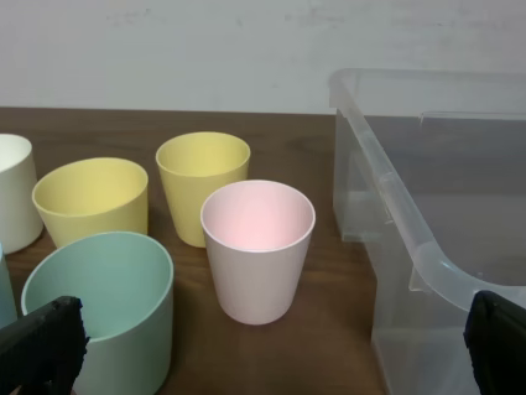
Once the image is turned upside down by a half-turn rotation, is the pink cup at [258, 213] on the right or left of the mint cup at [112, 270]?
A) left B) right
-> A) left
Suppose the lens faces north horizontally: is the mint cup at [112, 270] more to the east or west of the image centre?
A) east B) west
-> B) west
